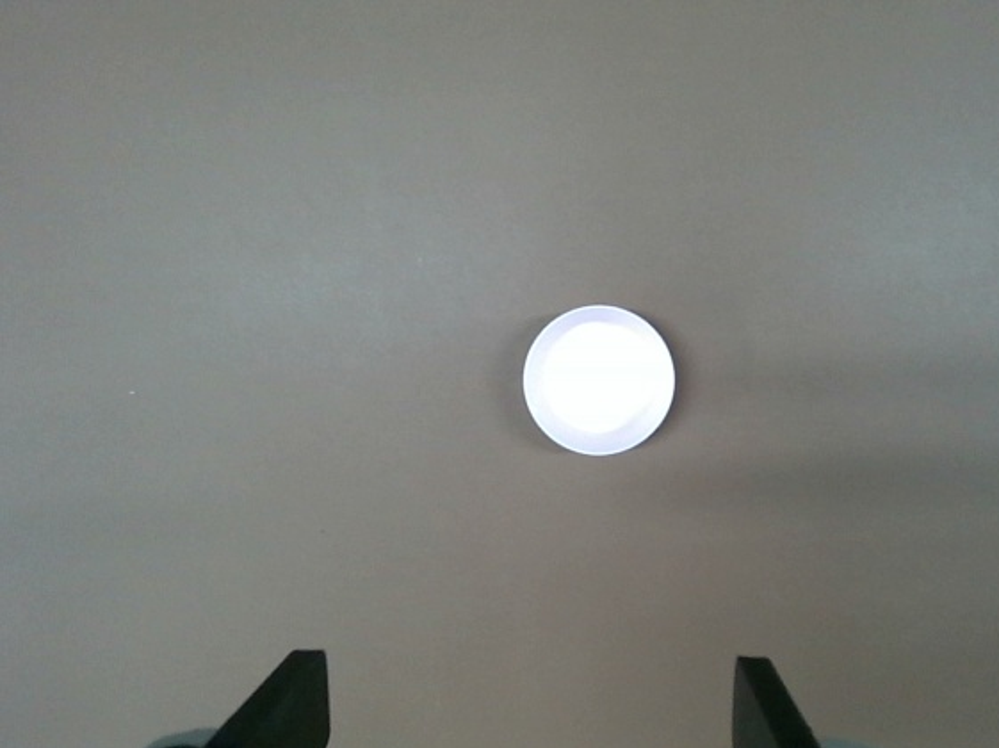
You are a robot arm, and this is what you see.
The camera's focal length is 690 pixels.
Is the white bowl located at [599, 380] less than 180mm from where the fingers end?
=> No
